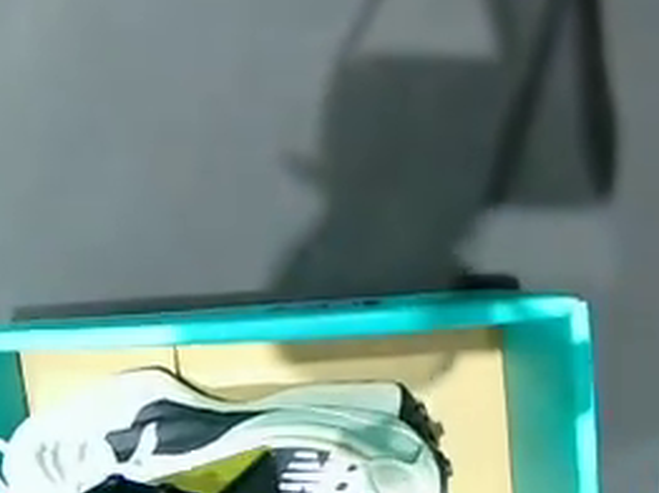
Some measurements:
Operator: I need to know which of the surface at (313,230) and the surface at (564,438) is farther from the camera.
Robot: The surface at (313,230)
Operator: What is the distance between the camera and the surface at (484,66)?
Robot: 335mm
Operator: More than 500mm between the camera and the surface at (381,204)? True or false?
Robot: False
Operator: Report the point-to-point distance between the surface at (220,1) and the surface at (313,230).
Robot: 186mm
Operator: Can you estimate how far the surface at (109,49) is from the surface at (494,177)?
Robot: 305mm
